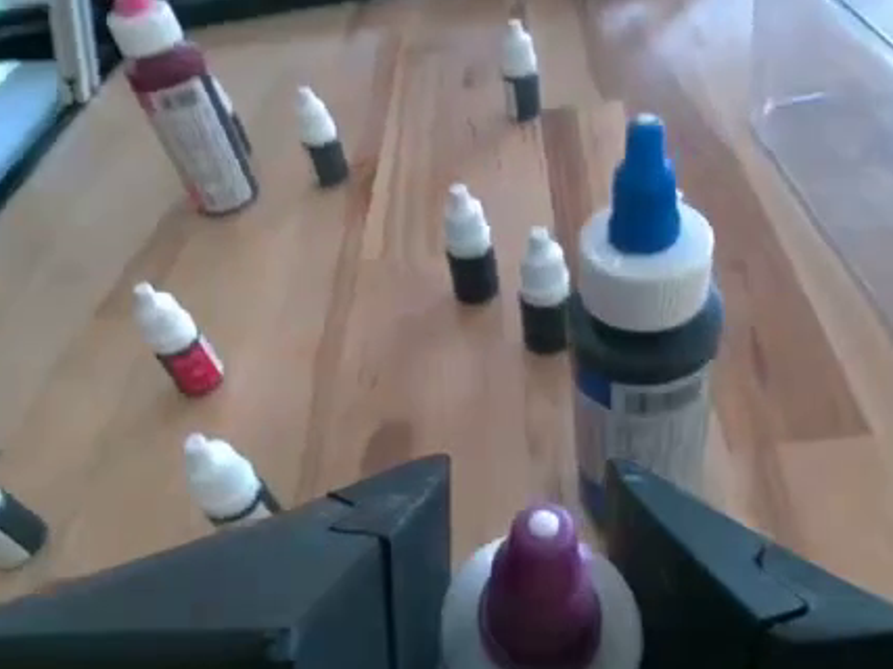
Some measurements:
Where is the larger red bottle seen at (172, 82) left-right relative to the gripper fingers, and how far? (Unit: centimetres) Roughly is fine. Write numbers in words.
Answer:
Left by fourteen centimetres.
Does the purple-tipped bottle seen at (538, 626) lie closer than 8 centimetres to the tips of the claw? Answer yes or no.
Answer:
Yes.
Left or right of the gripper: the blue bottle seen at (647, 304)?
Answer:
Right.
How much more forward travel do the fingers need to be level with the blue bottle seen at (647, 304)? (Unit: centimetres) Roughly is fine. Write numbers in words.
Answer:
Four centimetres.
